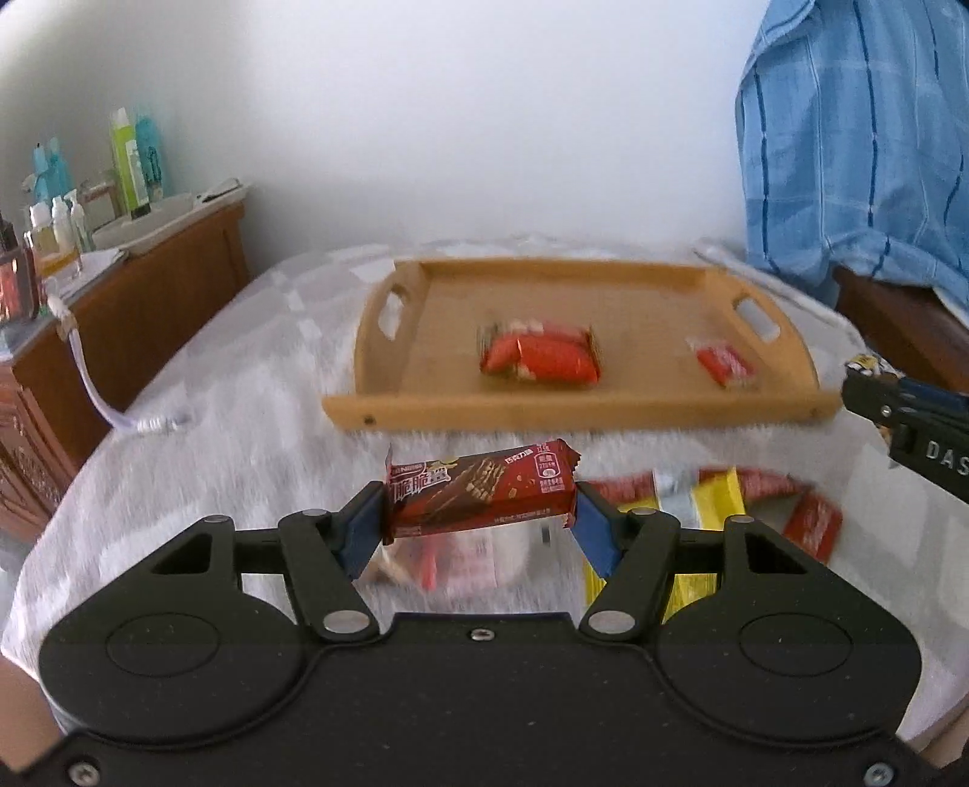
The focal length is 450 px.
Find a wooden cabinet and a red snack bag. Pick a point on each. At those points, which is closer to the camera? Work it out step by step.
Wooden cabinet: pixel (152, 291), depth ~ 44.0 cm
Red snack bag: pixel (539, 358), depth ~ 29.7 cm
Comparison: 29.7 < 44.0
Closer: red snack bag
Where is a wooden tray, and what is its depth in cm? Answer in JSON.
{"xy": [388, 415], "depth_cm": 28.1}
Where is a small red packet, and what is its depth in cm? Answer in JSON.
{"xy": [721, 364], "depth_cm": 32.1}
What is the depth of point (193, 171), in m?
0.640
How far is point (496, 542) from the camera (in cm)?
21.3
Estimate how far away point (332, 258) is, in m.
0.630
